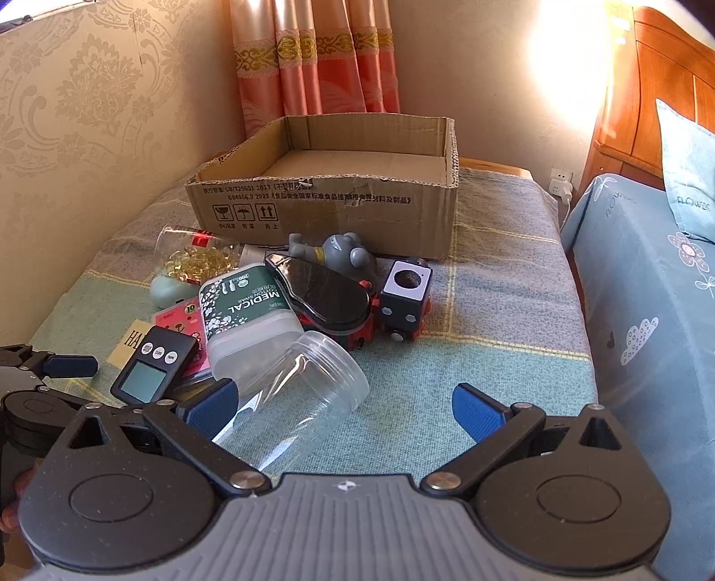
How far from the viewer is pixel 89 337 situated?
258 mm

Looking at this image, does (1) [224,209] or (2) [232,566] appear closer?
(2) [232,566]

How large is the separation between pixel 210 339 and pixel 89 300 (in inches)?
9.16

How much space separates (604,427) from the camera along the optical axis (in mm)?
66

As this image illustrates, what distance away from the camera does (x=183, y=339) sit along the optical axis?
22.3cm

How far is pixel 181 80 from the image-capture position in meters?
0.422

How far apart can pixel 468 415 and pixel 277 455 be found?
4.77 inches

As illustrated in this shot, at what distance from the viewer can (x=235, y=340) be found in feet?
0.629

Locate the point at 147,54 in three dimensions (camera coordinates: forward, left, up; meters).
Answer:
(0.331, 0.311, 0.393)

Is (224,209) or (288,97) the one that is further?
(288,97)

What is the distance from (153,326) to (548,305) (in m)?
0.327

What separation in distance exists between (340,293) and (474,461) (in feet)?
0.531

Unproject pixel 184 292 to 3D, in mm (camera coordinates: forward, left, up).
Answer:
(267, 143, 14)

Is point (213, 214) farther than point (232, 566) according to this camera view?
Yes

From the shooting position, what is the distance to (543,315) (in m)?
0.241

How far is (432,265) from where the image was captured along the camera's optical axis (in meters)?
0.289

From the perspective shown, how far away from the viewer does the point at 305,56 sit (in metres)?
0.501

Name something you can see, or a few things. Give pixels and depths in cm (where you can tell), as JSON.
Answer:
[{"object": "grey figurine", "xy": [335, 250], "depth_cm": 24.8}, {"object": "clear plastic jar", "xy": [294, 392]}, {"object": "black-and-white cube toy", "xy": [405, 292], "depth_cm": 20.1}, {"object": "blue sheet", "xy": [648, 290]}, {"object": "open cardboard box", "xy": [330, 197], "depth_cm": 26.3}]
